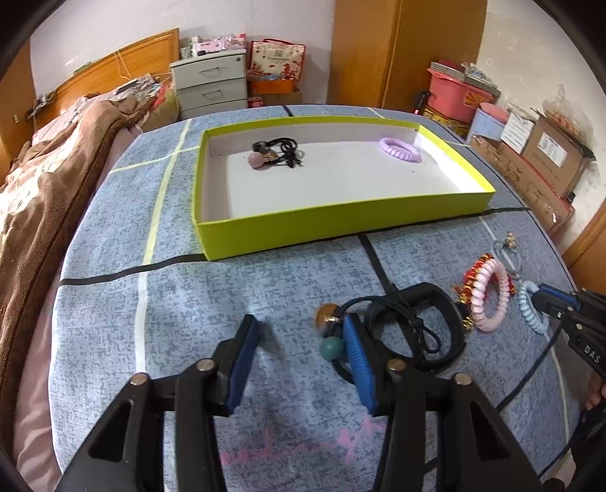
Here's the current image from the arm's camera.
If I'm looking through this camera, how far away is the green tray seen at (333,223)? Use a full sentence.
From where the picture was taken, the green tray seen at (333,223) is about 146mm away.
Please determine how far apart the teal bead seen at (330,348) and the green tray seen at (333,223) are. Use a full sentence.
A string stretched from the teal bead seen at (330,348) to the green tray seen at (333,223) would measure 77mm.
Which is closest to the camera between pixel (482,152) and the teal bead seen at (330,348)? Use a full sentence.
Of pixel (482,152) and the teal bead seen at (330,348), the camera is closer to the teal bead seen at (330,348).
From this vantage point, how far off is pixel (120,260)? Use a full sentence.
By my estimate, pixel (120,260) is 138mm from the camera.
